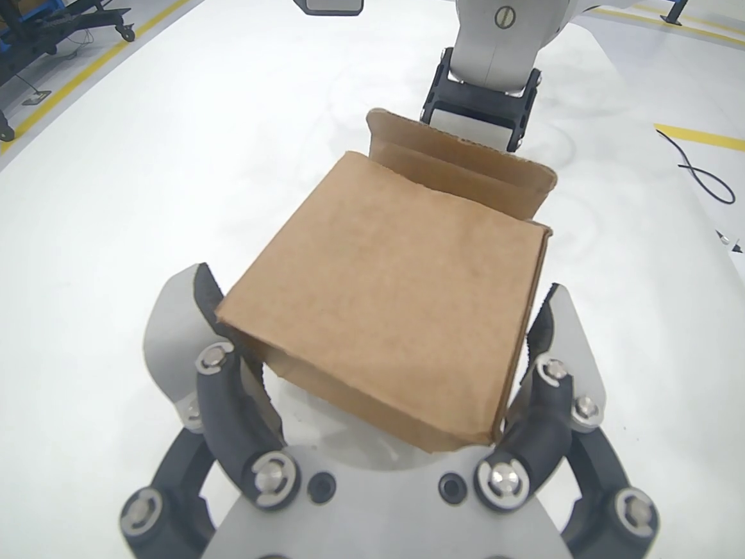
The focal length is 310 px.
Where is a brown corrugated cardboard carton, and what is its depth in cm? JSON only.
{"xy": [392, 298], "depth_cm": 9.7}
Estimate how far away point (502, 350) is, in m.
0.092
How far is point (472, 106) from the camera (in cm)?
14.5
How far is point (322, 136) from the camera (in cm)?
26.5
